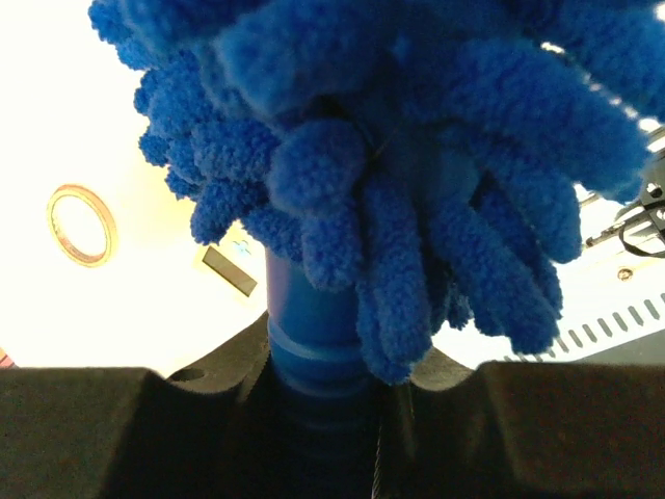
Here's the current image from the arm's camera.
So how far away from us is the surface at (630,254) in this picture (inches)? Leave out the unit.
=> 11.4
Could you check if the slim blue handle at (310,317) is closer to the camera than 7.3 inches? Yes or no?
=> Yes
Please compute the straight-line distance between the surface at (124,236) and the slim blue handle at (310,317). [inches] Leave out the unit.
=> 17.0
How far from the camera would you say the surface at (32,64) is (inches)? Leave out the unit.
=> 15.9
